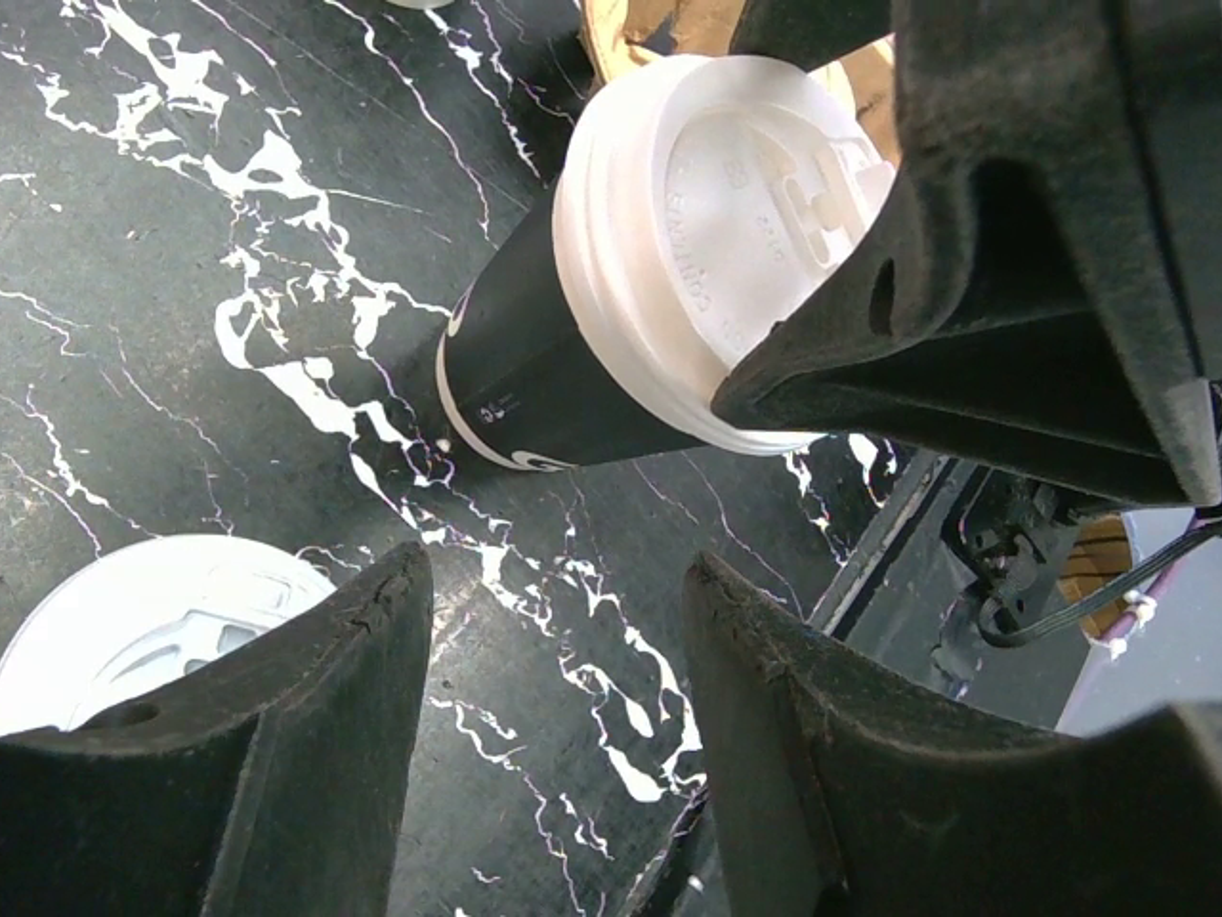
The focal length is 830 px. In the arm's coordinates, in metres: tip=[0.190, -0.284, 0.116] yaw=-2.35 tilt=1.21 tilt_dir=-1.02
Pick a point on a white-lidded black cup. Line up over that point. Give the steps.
White-lidded black cup: pixel (715, 201)
Spot straight below the gripper: (365, 608)
Error right in the picture ≈ 0.027 m
Error up in the picture ≈ 0.074 m
Picture right, in the arm's axes = (cos(yaw), sin(yaw)) = (cos(-2.35), sin(-2.35)) = (-0.703, -0.711)
Picture up, in the arm's axes = (-sin(yaw), cos(yaw)) = (0.711, -0.703)
Move = error right × picture right + error up × picture up = 0.027 × (-0.703, -0.711) + 0.074 × (0.711, -0.703) = (0.034, -0.071) m
Goal = tip + move = (0.190, -0.284) + (0.034, -0.071) = (0.224, -0.355) m
Length of the move = √(0.034² + (-0.071)²) = 0.079 m
Lined up before moving (within 0.02 m)? 0.079 ≥ 0.02, so no
